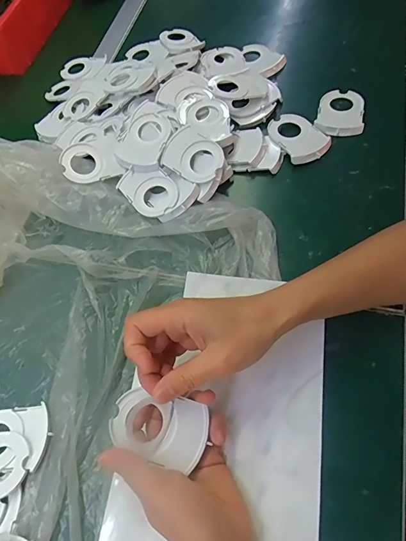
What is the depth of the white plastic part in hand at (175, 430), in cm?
31.2
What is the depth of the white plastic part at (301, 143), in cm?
48.5
